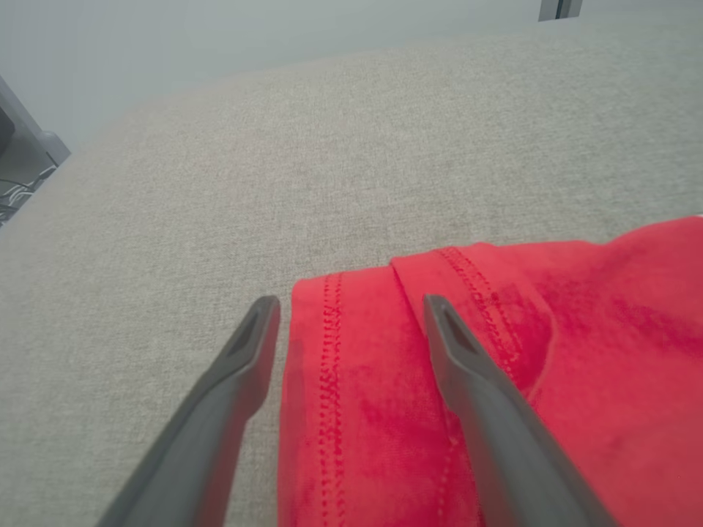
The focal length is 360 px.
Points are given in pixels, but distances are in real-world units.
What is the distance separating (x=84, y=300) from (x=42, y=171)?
4.474 ft

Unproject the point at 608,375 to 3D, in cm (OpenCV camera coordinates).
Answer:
(7.5, 3.3, 10.0)

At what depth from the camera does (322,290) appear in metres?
0.13

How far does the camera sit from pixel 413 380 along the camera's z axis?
10.2 cm

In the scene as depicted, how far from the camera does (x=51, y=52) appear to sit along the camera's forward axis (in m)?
0.59

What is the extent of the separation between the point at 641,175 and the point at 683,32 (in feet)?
0.64

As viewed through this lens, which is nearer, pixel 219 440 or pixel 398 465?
pixel 219 440

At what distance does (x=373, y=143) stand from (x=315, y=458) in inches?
6.66

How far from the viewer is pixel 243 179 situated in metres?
0.21

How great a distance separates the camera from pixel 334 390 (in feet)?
0.34

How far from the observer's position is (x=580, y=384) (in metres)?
0.10

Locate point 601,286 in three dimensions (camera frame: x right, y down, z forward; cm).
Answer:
(8.0, 0.7, 11.2)

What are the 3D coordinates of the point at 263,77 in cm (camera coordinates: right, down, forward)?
(-7.9, -16.7, 32.6)

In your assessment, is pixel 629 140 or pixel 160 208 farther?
pixel 160 208

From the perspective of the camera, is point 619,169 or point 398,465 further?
point 619,169

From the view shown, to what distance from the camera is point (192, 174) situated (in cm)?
22.7

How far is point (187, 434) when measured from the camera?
0.06m

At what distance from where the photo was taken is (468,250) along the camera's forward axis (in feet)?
0.41

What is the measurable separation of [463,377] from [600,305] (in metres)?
0.07

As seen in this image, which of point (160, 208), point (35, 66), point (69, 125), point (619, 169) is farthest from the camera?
point (69, 125)

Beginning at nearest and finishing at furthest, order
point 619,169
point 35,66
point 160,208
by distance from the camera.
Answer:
point 619,169 → point 160,208 → point 35,66

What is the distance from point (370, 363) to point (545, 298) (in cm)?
5.9

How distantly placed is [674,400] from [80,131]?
917 mm
